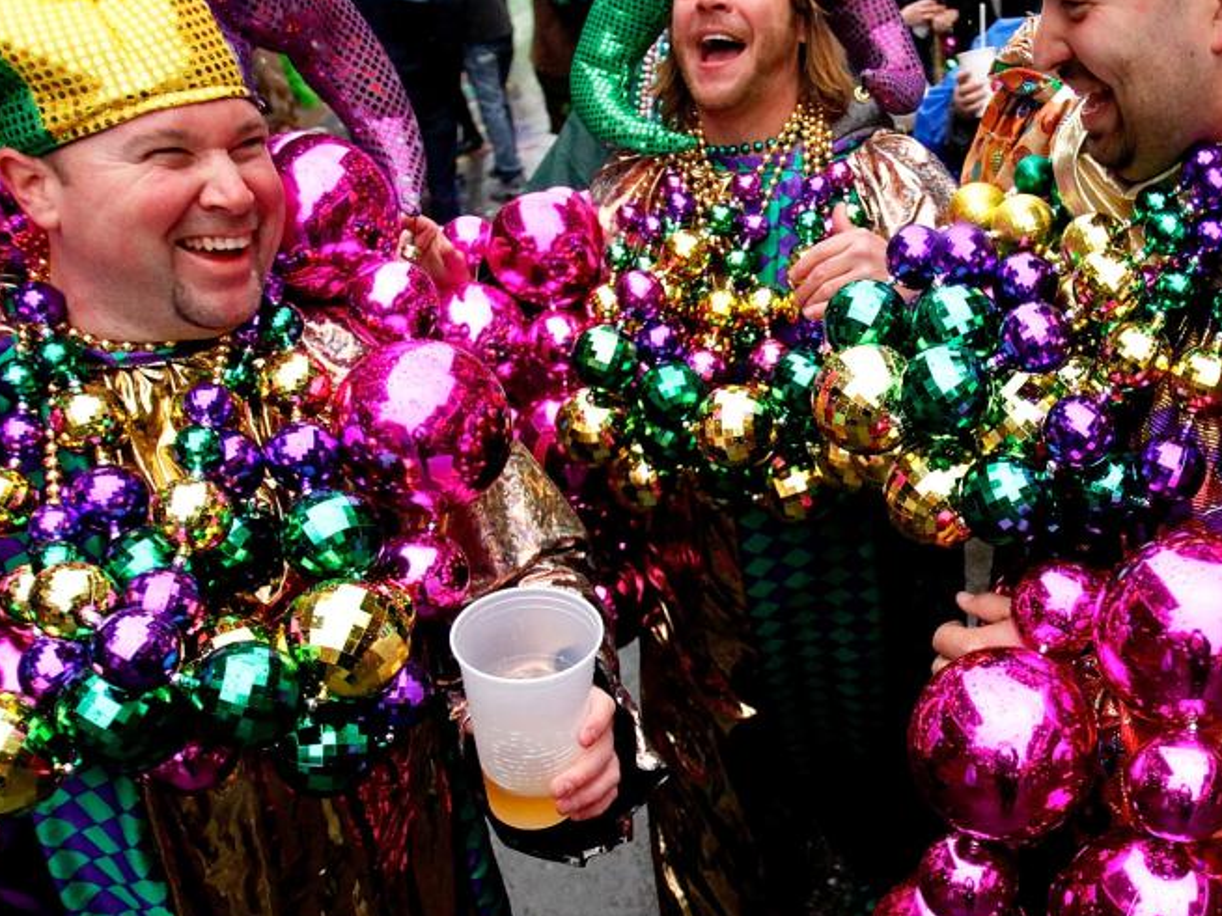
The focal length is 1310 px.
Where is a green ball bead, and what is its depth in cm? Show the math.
Position in the image: (122, 722)
Endpoints: (55, 717), (191, 730)
Apparent size = √((191 - 55)² + (730 - 717)²) = 137 px
True size ≈ 7.4 cm
Depth = focal length × true size / apparent size = 1310 × 7.4 / 137 = 70.8 cm
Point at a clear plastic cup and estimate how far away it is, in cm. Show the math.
Position in the image: (527, 693)
Endpoints: (521, 829), (530, 588)
Apparent size = √((530 - 521)² + (829 - 588)²) = 241 px
True size ≈ 15.5 cm
Depth = focal length × true size / apparent size = 1310 × 15.5 / 241 = 84.3 cm
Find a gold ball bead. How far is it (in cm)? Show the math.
Position in the image: (860, 398)
Endpoints: (859, 452), (862, 346)
Apparent size = √((862 - 859)² + (452 - 346)²) = 106 px
True size ≈ 6.9 cm
Depth = focal length × true size / apparent size = 1310 × 6.9 / 106 = 85.3 cm
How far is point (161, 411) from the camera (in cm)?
92.2
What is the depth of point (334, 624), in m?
0.76
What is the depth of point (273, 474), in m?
0.88
